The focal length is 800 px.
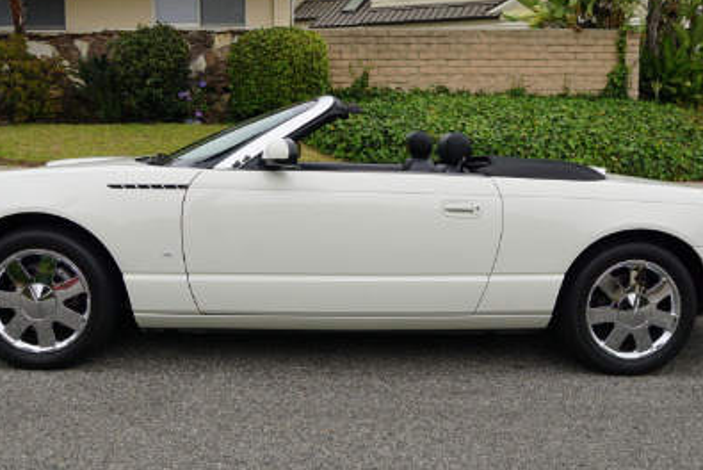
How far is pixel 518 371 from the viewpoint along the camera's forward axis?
4.49 m

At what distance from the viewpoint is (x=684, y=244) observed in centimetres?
443

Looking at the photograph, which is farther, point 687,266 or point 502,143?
point 502,143

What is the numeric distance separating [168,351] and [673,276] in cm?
286

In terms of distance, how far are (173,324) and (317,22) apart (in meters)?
28.2

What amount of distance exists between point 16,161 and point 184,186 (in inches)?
333

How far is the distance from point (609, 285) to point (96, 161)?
3116 millimetres

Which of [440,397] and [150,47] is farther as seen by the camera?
[150,47]

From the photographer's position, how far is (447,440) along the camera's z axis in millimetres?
3541

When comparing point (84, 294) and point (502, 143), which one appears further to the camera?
point (502, 143)

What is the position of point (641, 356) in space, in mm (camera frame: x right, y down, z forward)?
(1578, 660, 4379)

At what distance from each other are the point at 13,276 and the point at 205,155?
3.84 ft

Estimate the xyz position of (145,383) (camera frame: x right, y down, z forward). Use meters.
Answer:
(-1.06, 0.76, 4.16)

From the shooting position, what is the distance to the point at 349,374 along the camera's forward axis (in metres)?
4.39

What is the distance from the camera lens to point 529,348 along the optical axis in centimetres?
493

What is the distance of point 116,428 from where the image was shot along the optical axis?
3597mm

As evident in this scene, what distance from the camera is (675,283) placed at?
4.30 metres

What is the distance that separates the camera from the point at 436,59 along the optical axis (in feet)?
50.1

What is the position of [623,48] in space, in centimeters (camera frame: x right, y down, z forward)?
(532, -364, 1538)

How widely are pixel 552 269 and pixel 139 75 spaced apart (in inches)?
449

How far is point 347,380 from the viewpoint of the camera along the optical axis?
14.1 feet
